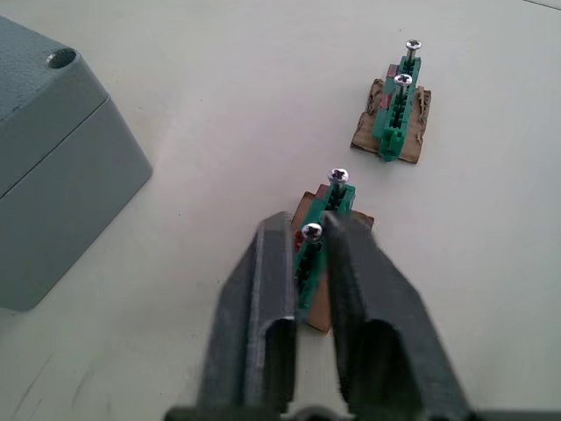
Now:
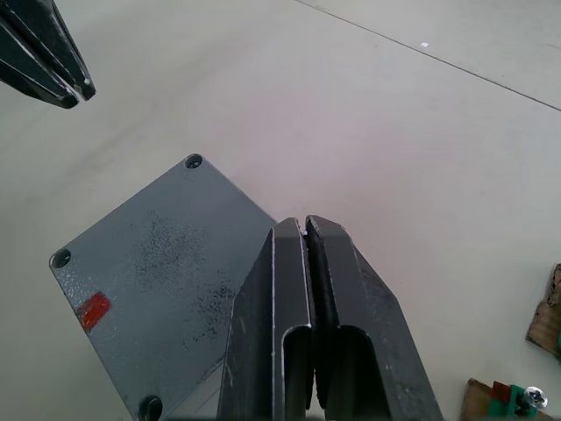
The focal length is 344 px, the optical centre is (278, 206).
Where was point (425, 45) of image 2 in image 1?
out of view
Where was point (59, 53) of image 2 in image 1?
moved
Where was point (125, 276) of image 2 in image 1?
out of view
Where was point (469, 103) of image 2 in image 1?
out of view
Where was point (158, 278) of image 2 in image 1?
out of view
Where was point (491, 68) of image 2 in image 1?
out of view
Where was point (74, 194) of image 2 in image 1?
out of view
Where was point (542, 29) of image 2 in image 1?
out of view
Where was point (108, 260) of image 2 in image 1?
out of view
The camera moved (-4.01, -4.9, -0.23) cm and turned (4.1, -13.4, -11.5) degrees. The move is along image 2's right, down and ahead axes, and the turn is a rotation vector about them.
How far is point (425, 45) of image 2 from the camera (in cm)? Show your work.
In image 1: out of view, so can't triangulate
Estimated depth: about 26.5 cm
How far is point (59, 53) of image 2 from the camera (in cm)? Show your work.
In image 1: it moved, so can't triangulate
Estimated depth: about 9.5 cm
